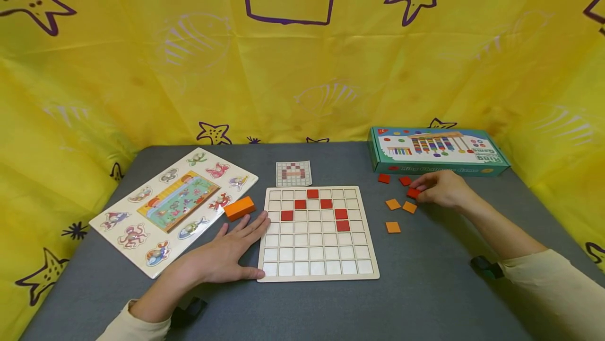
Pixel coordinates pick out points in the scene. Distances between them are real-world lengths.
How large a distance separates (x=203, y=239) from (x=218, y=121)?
33.2 centimetres

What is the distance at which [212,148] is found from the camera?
0.639 metres

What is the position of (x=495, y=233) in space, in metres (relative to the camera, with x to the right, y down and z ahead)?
(0.305, 0.114, 0.355)

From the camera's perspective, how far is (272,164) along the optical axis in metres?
0.587

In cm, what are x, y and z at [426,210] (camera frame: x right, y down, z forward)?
(26.9, 10.3, 49.2)

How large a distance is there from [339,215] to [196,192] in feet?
1.116

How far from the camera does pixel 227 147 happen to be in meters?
0.640

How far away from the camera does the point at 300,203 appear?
19.95 inches

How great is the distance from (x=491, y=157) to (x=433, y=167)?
0.143 metres

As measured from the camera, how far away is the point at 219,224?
1.547 ft

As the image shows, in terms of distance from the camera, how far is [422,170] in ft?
1.799

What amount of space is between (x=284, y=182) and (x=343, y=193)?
149 millimetres

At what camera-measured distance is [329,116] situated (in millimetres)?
577

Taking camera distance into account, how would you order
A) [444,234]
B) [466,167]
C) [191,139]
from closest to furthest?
[444,234]
[466,167]
[191,139]

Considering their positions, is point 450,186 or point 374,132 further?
point 374,132

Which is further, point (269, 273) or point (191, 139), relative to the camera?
point (191, 139)

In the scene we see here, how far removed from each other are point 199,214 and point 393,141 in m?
0.511

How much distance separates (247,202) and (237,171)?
122 millimetres

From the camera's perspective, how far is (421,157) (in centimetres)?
54.4

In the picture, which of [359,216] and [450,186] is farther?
[359,216]

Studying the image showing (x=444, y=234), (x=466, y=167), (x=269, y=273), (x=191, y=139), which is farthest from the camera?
(x=191, y=139)

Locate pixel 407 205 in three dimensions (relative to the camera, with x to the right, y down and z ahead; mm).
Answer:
(232, 92, 502)

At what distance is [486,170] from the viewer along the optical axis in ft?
1.776
